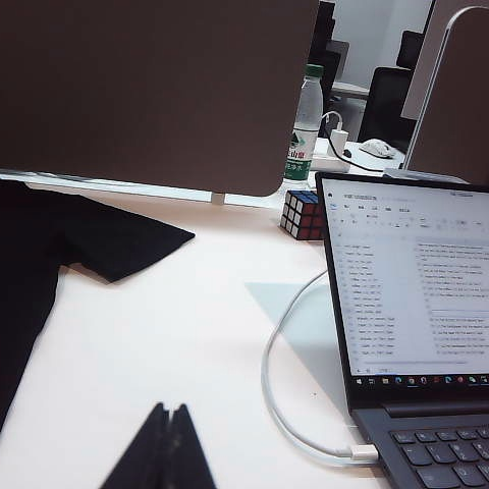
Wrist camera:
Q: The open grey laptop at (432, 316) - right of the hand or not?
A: Yes.
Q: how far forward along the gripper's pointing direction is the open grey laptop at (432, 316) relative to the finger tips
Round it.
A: Only counting the approach direction, the open grey laptop at (432, 316) is forward of the fingertip plane by 10 inches.
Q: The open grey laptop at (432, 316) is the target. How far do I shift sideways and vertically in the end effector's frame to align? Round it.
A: The in-plane displacement from the gripper axis to the open grey laptop at (432, 316) amounts to 7 inches right and 7 inches down.
